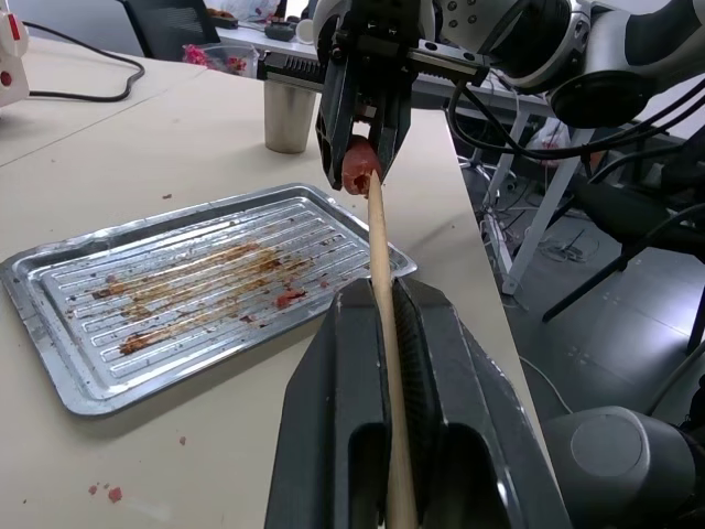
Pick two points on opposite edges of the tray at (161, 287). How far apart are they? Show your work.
True size ~ 23.6 cm
Endpoints: (36, 346), (337, 205)
Size in pixels = sqrt((337 - 36)**2 + (346 - 205)**2) = 332 px
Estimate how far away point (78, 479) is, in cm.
17.3
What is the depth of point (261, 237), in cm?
33.0
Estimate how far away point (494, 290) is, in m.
0.337
